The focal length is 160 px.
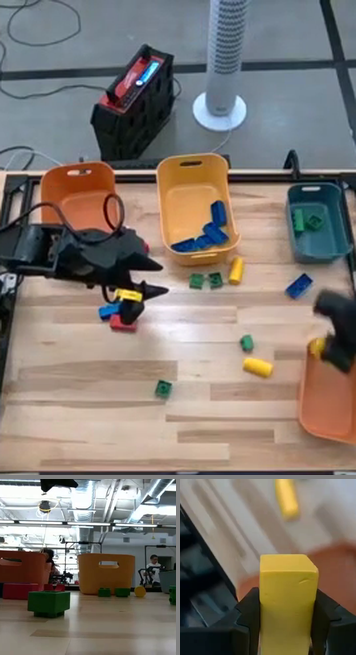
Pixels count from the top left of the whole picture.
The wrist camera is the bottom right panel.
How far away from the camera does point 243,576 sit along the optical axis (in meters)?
0.355

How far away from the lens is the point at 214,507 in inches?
13.39

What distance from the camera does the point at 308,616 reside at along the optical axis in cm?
8.4

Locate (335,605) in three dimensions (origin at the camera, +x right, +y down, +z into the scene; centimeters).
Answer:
(3.3, 1.9, 7.8)

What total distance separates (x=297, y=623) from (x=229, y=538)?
29.4 centimetres

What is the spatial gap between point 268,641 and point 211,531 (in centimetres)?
32.9

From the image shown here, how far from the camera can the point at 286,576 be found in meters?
0.077

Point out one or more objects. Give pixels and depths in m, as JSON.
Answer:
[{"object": "yellow block", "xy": [288, 594], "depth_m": 0.079}]

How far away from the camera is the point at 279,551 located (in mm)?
299

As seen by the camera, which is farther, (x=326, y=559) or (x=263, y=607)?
(x=326, y=559)

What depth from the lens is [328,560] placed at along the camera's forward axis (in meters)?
0.263

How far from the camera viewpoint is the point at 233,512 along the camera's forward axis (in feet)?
1.059

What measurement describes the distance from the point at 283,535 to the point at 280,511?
0.042m

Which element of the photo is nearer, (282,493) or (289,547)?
(282,493)

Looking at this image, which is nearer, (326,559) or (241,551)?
(326,559)

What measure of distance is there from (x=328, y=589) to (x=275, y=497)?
18.2cm

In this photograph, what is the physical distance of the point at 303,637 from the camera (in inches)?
3.39

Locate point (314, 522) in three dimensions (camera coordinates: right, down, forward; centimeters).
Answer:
(7.5, -7.2, 25.8)
